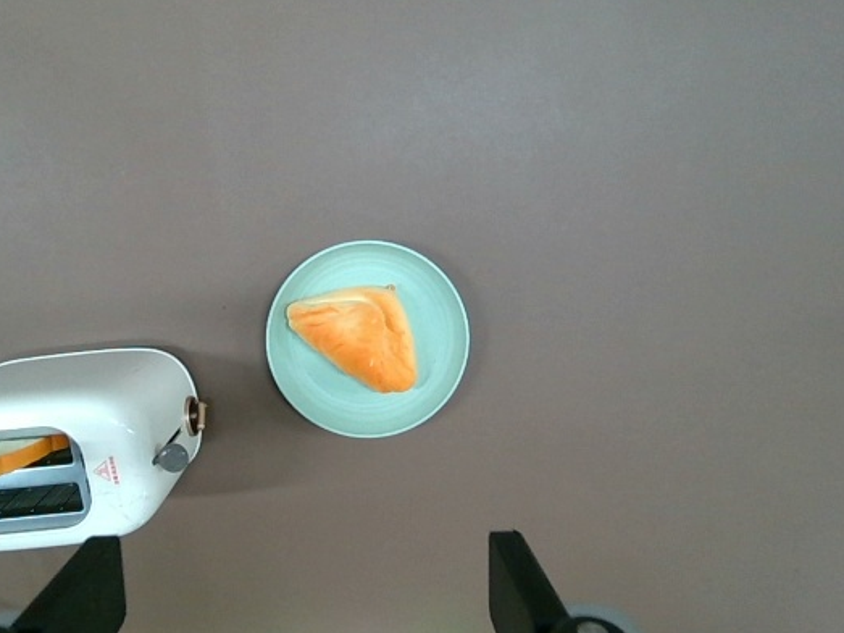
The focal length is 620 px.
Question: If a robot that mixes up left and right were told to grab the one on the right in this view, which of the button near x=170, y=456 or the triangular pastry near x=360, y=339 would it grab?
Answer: The button.

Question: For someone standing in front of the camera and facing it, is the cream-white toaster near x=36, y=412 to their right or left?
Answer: Right.

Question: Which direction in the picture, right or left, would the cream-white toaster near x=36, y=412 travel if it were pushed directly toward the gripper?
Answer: Right.

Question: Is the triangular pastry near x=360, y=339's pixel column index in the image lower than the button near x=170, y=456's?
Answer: No.

